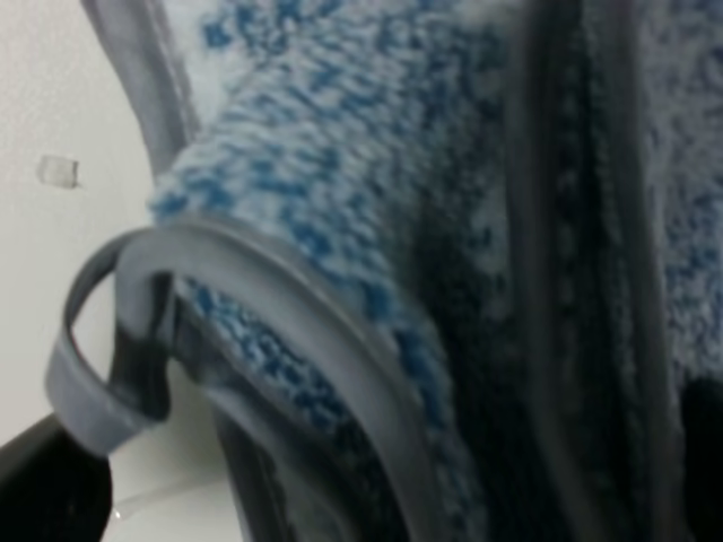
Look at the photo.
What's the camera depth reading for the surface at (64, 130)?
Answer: 0.130 metres.
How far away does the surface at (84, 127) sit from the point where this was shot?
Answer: 0.131 metres.
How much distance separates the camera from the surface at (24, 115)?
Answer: 0.128 metres.
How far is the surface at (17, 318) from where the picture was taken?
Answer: 0.139 metres.
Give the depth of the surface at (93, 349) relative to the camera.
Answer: 0.145 metres.
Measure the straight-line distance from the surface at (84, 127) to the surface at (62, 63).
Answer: 0.012 metres.
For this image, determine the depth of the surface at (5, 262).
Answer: 0.135 metres.
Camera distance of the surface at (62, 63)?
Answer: 0.127 metres.
